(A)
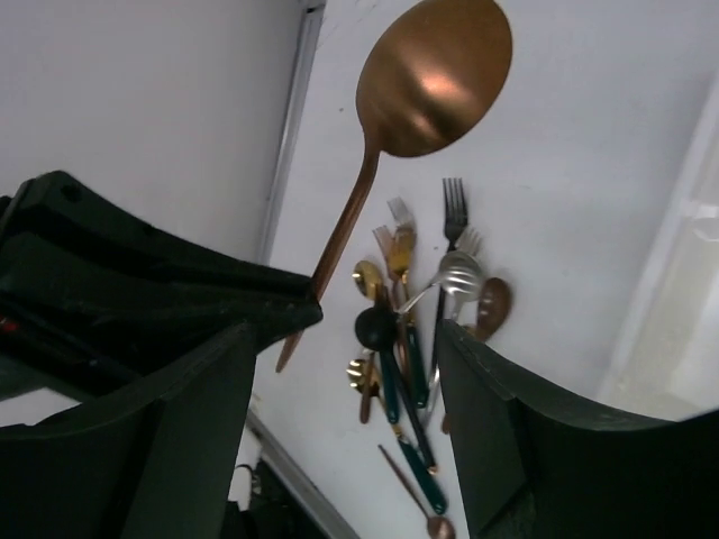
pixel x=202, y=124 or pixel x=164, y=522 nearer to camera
pixel x=164, y=522
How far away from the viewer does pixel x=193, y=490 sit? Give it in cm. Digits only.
9
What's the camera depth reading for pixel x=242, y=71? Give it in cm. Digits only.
73
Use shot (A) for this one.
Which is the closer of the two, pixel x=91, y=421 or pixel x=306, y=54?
pixel x=91, y=421
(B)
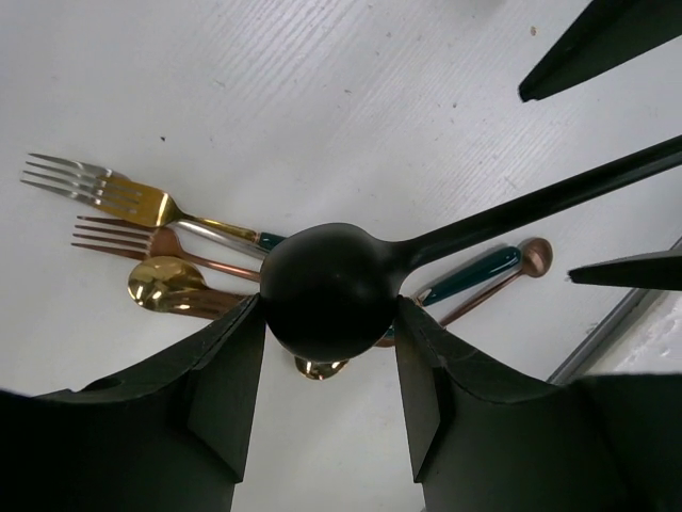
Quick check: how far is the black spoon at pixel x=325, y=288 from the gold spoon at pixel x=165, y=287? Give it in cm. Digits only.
18
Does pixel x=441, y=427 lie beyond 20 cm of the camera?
No.
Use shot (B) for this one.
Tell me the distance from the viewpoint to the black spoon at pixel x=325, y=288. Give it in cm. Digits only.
13
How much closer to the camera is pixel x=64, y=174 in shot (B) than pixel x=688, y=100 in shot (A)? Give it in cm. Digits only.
4
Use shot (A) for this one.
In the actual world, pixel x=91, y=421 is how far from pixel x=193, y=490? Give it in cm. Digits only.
3
